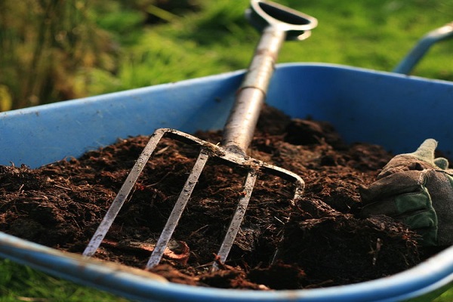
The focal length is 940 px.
1. Looking at this photo, is the fork shaft or the metal fork tine at [122, 194] farther from where the picture was taken?
the fork shaft
2. Is the metal fork tine at [122, 194]'s width under 0.04 m? (Y/N)
Y
3. How far from the fork shaft at [254, 91] is the metal fork tine at [122, 194], in metres?
0.50 m
